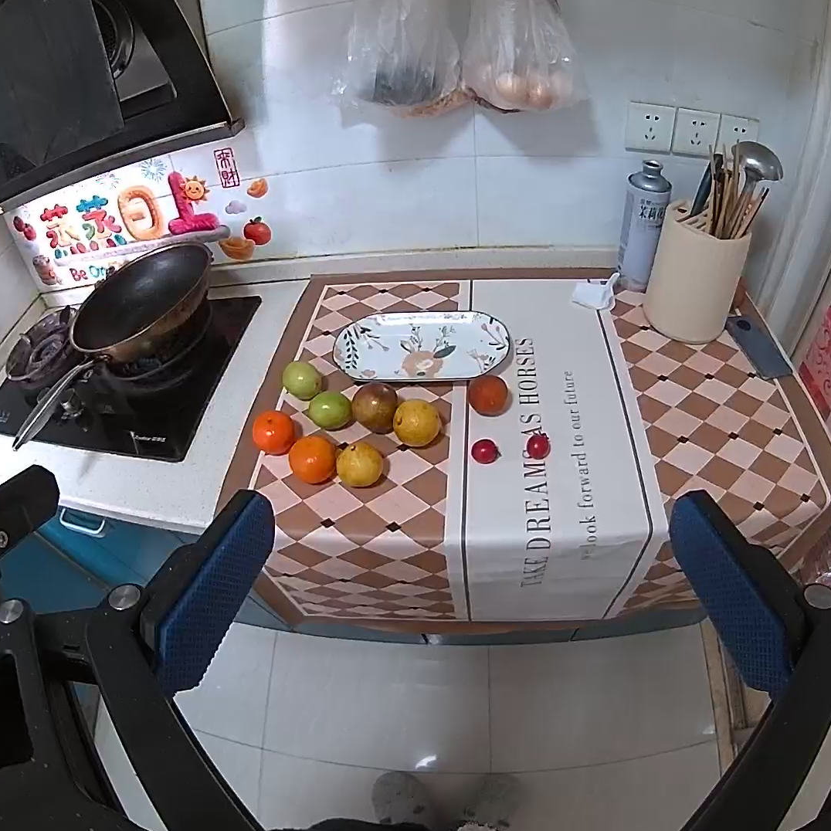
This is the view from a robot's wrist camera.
The stove lies at roughly 67.2 centimetres from the camera.
The actual length of the white oval plate is close to 27.5 centimetres.
From where the picture was taken, the black wok is about 75.3 centimetres away.
